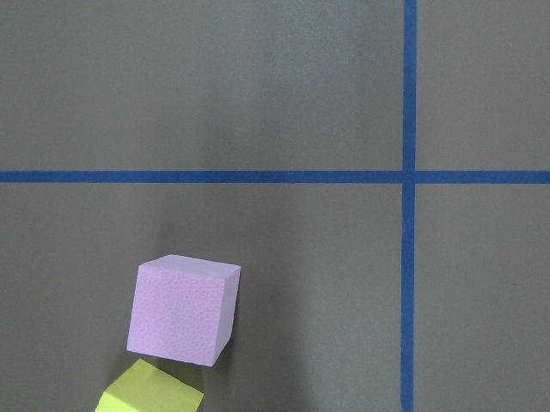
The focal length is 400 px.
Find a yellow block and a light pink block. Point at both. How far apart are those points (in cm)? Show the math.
Yellow block: at (143, 390), depth ≈ 30.3 cm
Light pink block: at (186, 295), depth ≈ 27.1 cm
Difference across the image ≈ 8.9 cm
Depth difference = 30.3 - 27.1 = 3.2 cm
Distance = sqrt(difference across the image^2 + depth difference^2) = sqrt(8.9^2 + 3.2^2) = 9.5 cm
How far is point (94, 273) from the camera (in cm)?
34.1
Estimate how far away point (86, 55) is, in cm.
33.8
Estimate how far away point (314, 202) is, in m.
0.324
